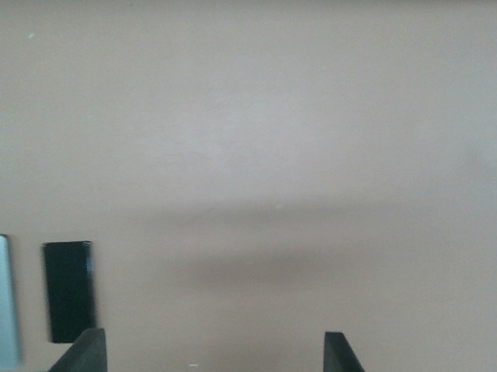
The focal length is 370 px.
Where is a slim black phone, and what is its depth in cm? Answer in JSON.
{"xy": [67, 260], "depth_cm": 55.9}
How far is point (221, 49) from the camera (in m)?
0.54
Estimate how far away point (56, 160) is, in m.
0.55
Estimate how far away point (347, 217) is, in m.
0.56
